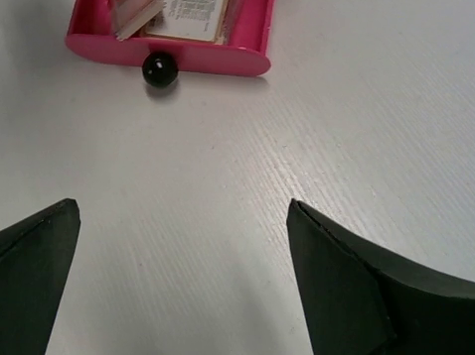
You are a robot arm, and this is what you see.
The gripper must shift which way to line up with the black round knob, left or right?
left

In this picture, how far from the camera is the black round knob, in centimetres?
about 31.5 cm

